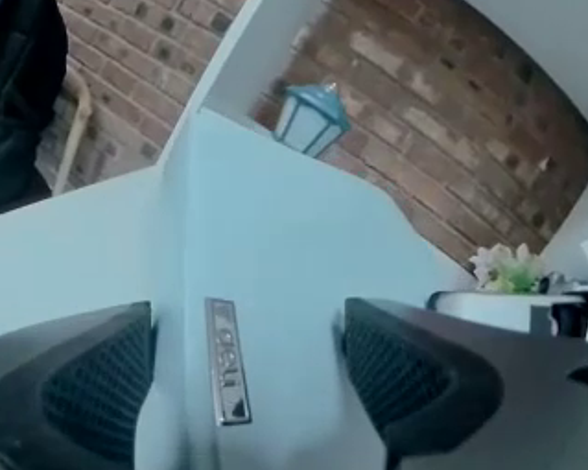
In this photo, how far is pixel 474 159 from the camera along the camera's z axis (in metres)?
0.569

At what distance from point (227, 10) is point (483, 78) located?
589mm

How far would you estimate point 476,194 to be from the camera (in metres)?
0.603

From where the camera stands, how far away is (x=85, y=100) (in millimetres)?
525

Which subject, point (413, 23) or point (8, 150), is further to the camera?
point (413, 23)

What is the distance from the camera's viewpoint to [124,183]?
0.273 m

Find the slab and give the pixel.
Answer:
[273,242]

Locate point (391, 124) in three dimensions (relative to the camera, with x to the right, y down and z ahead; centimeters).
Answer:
(21.4, -22.6, 55.2)

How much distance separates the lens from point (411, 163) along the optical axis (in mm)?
584

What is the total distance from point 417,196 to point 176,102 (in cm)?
60.3

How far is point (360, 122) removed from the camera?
55.6cm

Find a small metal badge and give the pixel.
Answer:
(227, 362)

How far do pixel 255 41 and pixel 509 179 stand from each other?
64.5 cm

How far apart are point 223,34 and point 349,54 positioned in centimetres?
28.1

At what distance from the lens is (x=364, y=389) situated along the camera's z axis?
96 mm

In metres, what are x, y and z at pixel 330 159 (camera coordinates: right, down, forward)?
(0.083, -0.162, 0.594)

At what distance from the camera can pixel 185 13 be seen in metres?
0.468

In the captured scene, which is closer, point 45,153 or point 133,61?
point 133,61

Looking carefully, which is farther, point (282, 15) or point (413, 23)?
point (413, 23)
